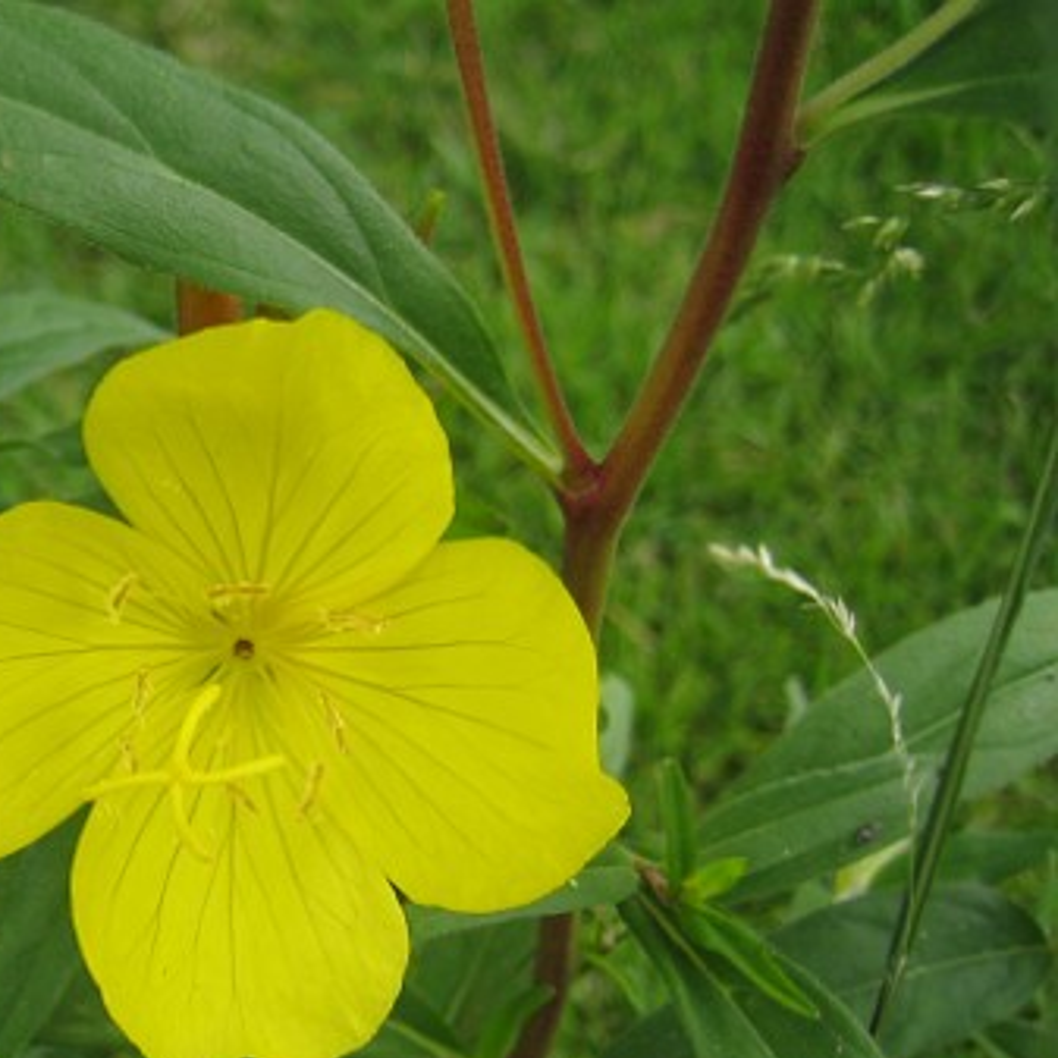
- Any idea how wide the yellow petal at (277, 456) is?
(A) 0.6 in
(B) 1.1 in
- B
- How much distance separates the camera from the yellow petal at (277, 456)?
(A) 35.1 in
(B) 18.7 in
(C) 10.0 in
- C
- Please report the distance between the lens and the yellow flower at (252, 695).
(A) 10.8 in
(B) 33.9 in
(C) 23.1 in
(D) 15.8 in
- A
